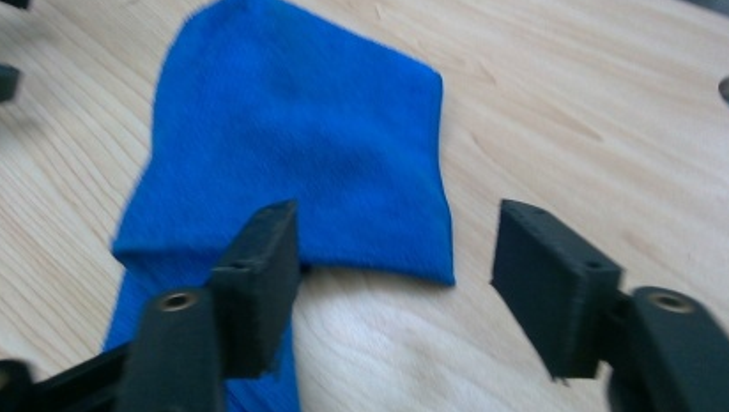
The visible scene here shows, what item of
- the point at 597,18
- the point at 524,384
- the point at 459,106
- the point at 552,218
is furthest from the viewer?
the point at 597,18

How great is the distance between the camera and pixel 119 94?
0.234 m

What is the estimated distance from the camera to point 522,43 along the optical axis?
0.884 feet

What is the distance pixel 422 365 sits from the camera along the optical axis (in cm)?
15.5

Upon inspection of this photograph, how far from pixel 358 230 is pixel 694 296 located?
0.155 meters

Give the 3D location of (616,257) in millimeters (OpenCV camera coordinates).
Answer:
(120, 24, 182)

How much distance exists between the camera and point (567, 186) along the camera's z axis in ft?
0.669

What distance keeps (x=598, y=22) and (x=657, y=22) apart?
0.148 ft

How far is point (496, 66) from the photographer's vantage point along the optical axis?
0.255 meters

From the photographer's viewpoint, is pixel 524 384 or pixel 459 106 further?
pixel 459 106

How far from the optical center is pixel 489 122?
0.745 ft

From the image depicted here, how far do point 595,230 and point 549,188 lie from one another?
30 mm

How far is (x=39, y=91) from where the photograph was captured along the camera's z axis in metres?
0.234

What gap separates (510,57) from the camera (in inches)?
10.25

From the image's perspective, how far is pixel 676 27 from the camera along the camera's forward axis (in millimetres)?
284

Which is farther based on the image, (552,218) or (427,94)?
(427,94)

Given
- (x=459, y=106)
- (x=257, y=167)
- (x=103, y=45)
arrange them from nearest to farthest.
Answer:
1. (x=257, y=167)
2. (x=459, y=106)
3. (x=103, y=45)

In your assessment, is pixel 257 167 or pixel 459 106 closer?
pixel 257 167

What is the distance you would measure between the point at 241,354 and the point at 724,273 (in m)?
0.220

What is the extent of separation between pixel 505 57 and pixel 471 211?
0.130 metres

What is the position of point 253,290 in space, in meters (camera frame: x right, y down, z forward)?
(-0.020, 0.015, 0.069)

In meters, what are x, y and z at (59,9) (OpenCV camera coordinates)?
(-0.224, -0.144, 0.279)

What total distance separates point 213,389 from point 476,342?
0.134m
